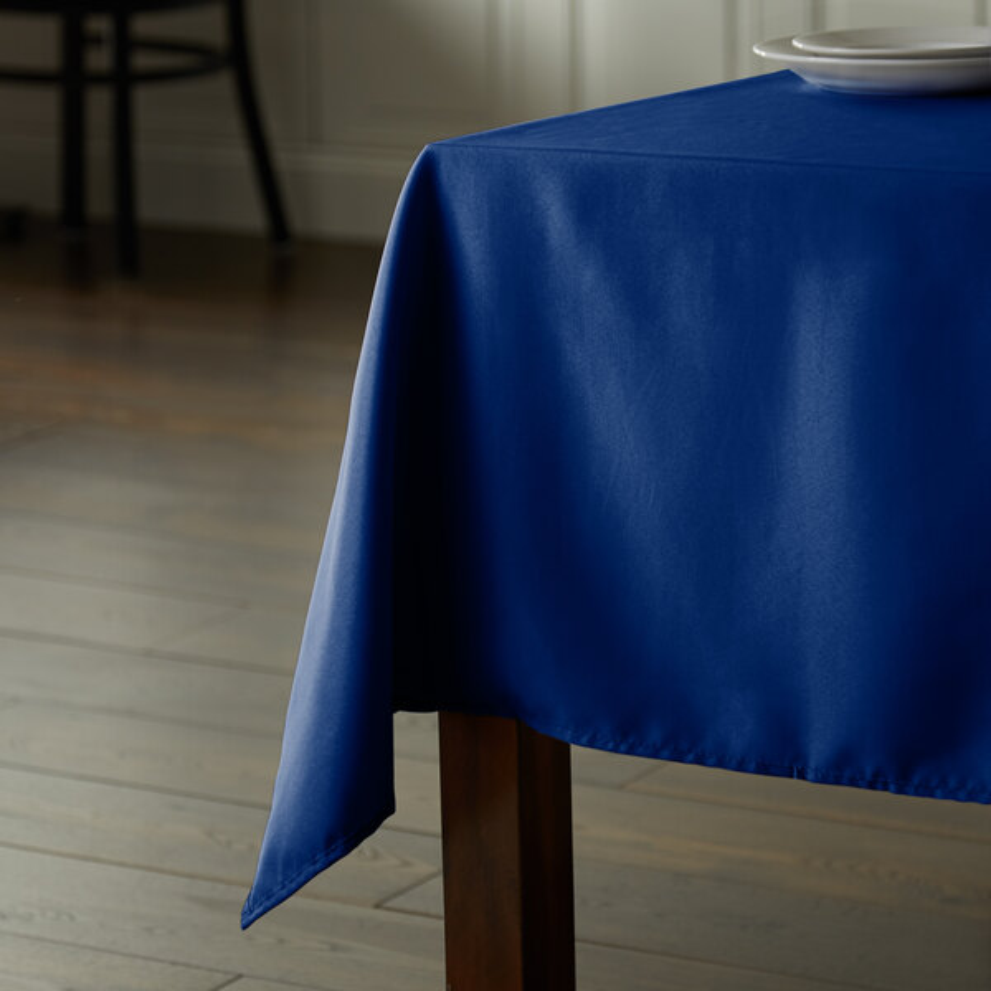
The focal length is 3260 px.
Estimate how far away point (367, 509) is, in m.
2.297
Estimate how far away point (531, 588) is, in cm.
234.7
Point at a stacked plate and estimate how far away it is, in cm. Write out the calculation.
Position in the image: (889, 60)
Opposite edges: (753, 50), (990, 61)
Apparent size = √((990 - 753)² + (61 - 50)²) = 237 px
Physical size ≈ 17.5 cm
Depth = focal length × physical size / apparent size = 3260 × 17.5 / 237 = 240.7 cm
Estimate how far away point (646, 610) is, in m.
2.307
